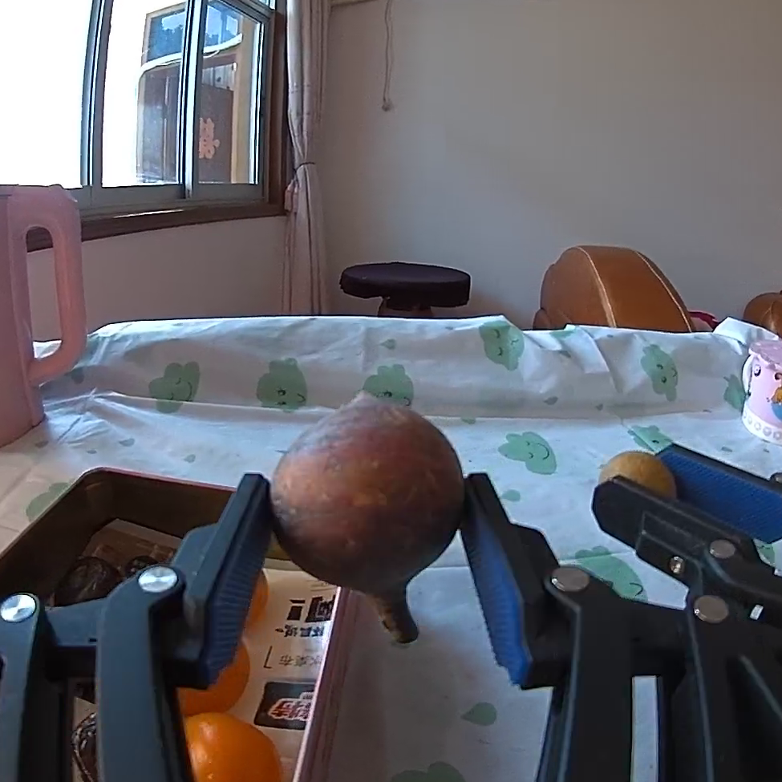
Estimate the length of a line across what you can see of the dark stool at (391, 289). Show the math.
Physical size: about 57.4 cm
Edge pixels: (340, 286), (469, 294)
Size in the image = sqrt((469 - 340)^2 + (294 - 286)^2) = 129 px
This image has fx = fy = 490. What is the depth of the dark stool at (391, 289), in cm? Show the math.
Depth = focal length * physical size / size in the image = 490 * 57.4 / 129 = 218.0 cm
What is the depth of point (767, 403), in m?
0.36
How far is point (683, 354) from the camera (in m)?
0.45
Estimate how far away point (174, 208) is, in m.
1.60
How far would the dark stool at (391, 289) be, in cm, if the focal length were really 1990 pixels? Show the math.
Depth = focal length * physical size / size in the image = 1990 * 57.4 / 129 = 885.5 cm
